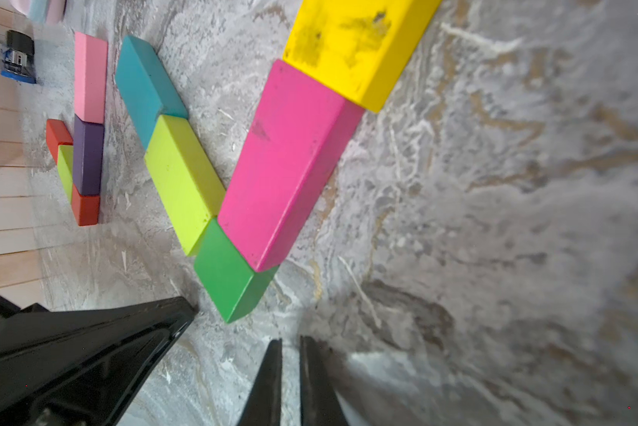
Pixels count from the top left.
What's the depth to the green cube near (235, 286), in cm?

10.0 cm.

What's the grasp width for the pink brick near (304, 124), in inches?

1.2 in.

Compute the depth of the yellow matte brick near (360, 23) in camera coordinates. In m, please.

0.062 m.

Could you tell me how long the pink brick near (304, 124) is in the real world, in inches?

2.4 in.

